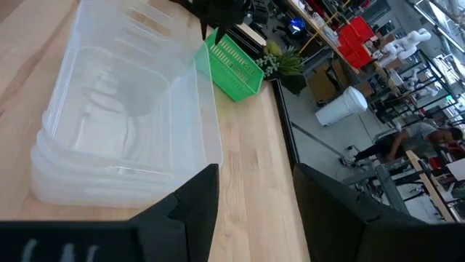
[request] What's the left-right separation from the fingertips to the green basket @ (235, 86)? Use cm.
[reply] 0.7 to the left
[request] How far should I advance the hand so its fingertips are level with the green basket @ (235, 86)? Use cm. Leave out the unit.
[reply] 39.4
